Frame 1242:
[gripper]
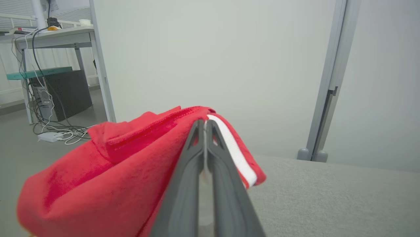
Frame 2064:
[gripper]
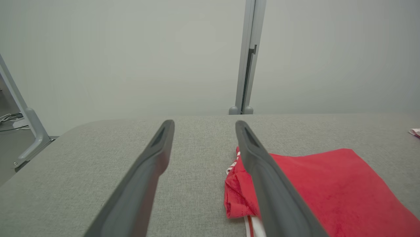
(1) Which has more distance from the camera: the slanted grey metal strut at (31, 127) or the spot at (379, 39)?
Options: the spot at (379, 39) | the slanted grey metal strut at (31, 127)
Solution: the slanted grey metal strut at (31, 127)
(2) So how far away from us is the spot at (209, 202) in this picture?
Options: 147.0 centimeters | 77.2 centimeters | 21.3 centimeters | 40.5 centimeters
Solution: 21.3 centimeters
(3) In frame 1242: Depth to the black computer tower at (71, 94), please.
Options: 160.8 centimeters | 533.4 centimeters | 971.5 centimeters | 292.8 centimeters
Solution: 160.8 centimeters
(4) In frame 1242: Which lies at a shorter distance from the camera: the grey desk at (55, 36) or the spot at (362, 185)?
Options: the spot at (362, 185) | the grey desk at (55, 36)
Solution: the spot at (362, 185)
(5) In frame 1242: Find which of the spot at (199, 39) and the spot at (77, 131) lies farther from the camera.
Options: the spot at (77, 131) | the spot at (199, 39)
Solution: the spot at (77, 131)
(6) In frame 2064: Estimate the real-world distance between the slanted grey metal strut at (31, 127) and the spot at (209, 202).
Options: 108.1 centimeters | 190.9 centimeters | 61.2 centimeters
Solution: 108.1 centimeters
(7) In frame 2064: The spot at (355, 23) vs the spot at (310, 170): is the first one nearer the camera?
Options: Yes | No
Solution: No
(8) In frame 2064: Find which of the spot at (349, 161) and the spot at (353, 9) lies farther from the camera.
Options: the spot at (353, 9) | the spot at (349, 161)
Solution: the spot at (353, 9)
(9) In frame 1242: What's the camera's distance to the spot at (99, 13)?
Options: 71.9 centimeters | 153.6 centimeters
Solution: 71.9 centimeters
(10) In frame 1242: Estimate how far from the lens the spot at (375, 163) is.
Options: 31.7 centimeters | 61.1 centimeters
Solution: 61.1 centimeters
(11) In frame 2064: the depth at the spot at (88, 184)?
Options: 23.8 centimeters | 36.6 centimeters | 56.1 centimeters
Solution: 23.8 centimeters
